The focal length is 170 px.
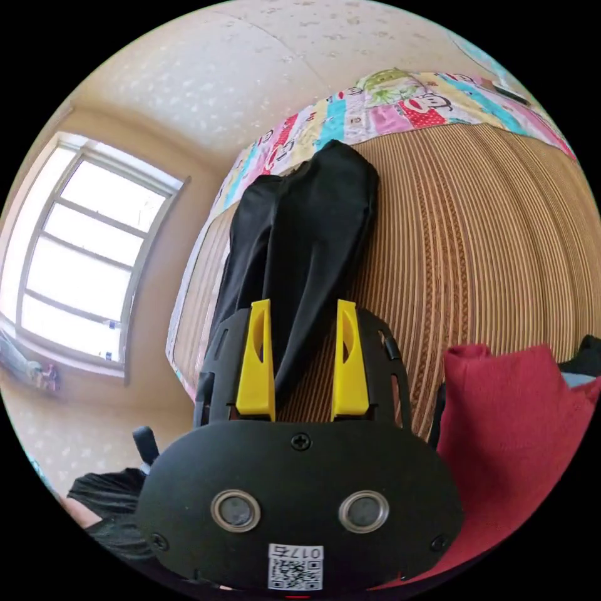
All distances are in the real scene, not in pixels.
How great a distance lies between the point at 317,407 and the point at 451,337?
25.0 cm

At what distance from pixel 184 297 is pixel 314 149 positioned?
3.555ft

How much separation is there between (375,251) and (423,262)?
0.090 metres

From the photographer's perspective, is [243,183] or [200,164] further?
[200,164]

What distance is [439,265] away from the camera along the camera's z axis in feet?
0.721

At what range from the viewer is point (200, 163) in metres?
1.310

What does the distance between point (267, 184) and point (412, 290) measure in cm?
56.5

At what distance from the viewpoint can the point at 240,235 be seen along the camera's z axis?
54.8cm

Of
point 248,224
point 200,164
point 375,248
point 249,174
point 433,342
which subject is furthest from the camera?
point 200,164

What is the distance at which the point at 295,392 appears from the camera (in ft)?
1.050

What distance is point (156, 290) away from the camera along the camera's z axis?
4.293 ft

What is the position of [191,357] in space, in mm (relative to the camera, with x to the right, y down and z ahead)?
(-522, 237, 711)

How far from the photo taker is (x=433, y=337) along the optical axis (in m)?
0.207

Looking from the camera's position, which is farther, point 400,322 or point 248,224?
point 248,224

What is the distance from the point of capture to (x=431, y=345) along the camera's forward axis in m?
0.206

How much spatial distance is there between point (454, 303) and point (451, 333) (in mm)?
43

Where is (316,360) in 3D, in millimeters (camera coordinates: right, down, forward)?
(28, 97, 313)

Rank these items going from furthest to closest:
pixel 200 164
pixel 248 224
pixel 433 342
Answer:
1. pixel 200 164
2. pixel 248 224
3. pixel 433 342

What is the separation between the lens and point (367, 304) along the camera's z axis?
0.282 m

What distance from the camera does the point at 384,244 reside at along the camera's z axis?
0.285 metres

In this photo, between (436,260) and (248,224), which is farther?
(248,224)

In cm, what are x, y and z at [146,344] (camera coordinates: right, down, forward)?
(-149.1, 35.1, 126.7)

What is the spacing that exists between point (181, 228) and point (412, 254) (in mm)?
1901
